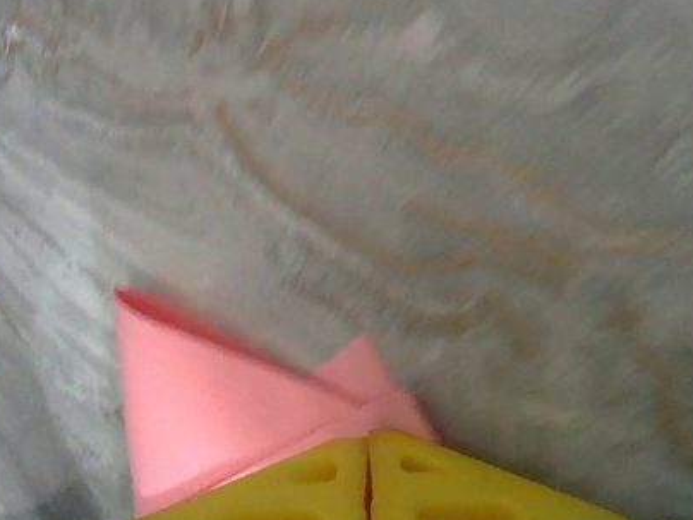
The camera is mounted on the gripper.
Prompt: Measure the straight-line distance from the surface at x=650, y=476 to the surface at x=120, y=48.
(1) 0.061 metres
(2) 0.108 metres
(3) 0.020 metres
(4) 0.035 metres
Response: (2) 0.108 metres

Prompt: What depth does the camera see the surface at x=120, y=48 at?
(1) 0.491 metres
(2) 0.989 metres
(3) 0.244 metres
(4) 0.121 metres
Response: (4) 0.121 metres

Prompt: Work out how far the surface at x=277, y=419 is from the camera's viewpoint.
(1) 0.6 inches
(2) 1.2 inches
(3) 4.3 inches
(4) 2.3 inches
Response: (3) 4.3 inches

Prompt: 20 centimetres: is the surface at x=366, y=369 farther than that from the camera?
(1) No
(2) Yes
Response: (1) No

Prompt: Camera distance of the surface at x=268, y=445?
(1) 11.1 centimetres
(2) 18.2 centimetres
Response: (1) 11.1 centimetres

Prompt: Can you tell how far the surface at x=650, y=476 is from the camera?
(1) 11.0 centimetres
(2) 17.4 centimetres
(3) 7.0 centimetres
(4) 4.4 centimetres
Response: (3) 7.0 centimetres

